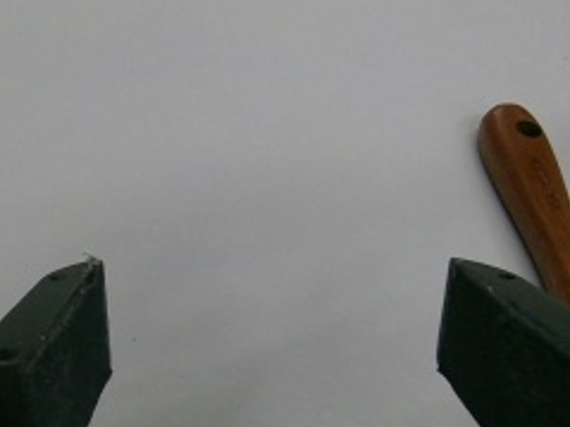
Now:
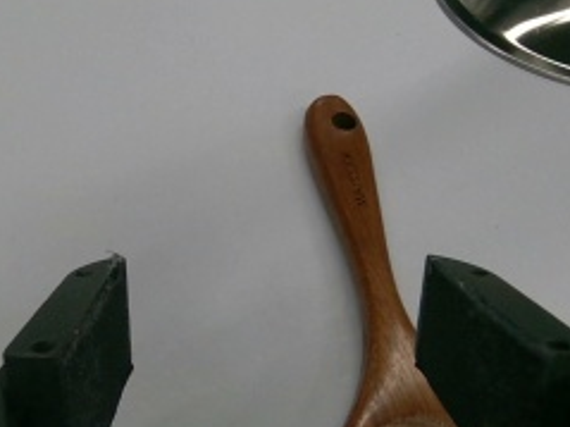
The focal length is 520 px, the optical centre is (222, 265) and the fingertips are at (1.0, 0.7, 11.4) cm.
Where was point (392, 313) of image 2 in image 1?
out of view
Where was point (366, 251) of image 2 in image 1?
[566, 253]
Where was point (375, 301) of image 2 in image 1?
out of view
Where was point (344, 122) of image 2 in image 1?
[528, 130]
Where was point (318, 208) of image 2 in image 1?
[500, 211]
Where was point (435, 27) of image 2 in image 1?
out of view
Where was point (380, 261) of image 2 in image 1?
out of view
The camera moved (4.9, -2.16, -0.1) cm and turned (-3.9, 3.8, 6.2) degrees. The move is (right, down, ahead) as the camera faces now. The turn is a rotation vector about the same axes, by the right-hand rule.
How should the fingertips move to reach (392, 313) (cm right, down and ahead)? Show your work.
In image 1: out of view, so can't triangulate
Depth ≈ 15.8 cm
Right of the camera = (x − centre x) × depth / focal length = (392 − 222) × 15.8 / 520 = 5.2 cm
Down from the camera = (y − centre y) × depth / focal length = (313 − 265) × 15.8 / 520 = 1.5 cm
From the fingertips = (right, down, depth) − fingertips = (5.2, 1.5, 15.8) − (1.0, 0.7, 11.4) = (4.2, 0.8, 4.4) cm
Would the fingertips close on that exact spot? no
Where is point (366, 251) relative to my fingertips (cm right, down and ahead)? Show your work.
In image 1: (566, 253)
Lens distortion: small
Without the rotation = (566, 253) rotated by (3.9, -3.8, -6.2) degrees = (515, 185)
Parallax in x = 515 − 366 = 149 px
Pixels from centre = 515 − 222 = 293 px
Depth = (focal length × move right − pixels from centre × move ahead) / parallax = (520 × 4.9 − 293 × (-0.1)) / 149 = (2548 − (-29.3)) / 149 = 2577.3 / 149 = 17.3 cm
Right of the camera = (x − centre x) × depth / focal length = (366 − 222) × 17.3 / 520 = 4.8 cm
Down from the camera = (y − centre y) × depth / focal length = (251 − 265) × 17.3 / 520 = -0.5 cm
From the fingertips = (right, down, depth) − fingertips = (4.8, -0.5, 17.3) − (1.0, 0.7, 11.4) = (3.8, -1.2, 5.9) cm
Would the fingertips close on that exact spot? no
